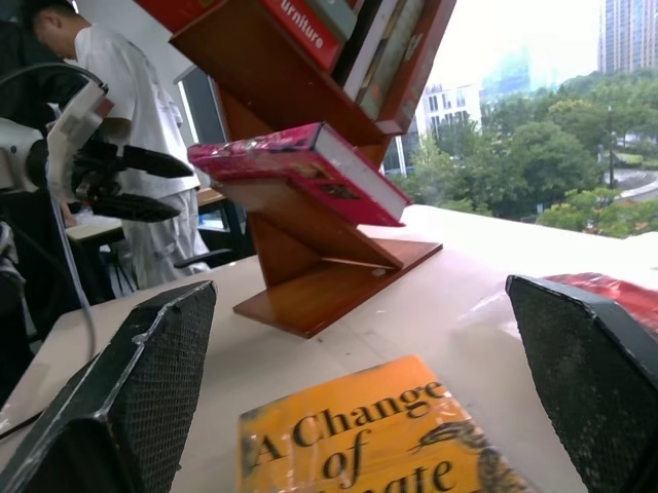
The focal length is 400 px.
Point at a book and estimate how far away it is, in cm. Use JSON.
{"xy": [382, 428], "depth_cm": 23.6}
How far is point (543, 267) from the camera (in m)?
0.42
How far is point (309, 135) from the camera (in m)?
0.30
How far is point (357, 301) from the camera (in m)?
0.45
